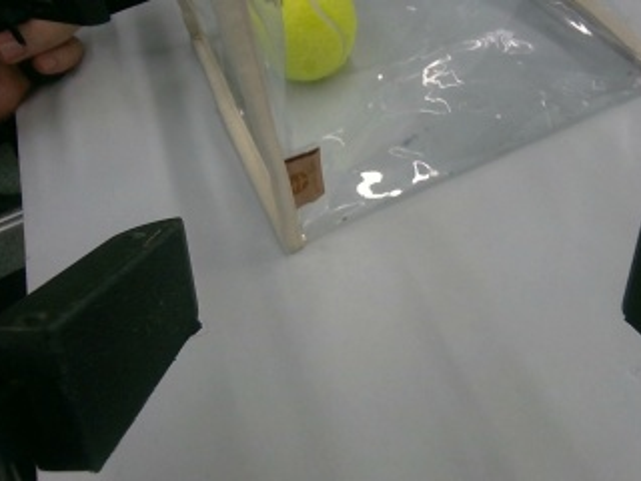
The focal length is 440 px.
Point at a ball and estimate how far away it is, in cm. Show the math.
Position in the image: (319, 35)
Endpoints: (285, 41), (355, 41)
Size in the image = 355 - 285 = 70 px
Real size ≈ 4.4 cm
Depth = focal length · real size / size in the image = 440 · 4.4 / 70 = 27.7 cm
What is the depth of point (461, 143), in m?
0.25
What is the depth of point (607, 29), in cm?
28.4
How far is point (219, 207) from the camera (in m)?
0.25
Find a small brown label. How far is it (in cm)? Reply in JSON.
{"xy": [305, 179], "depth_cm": 20.0}
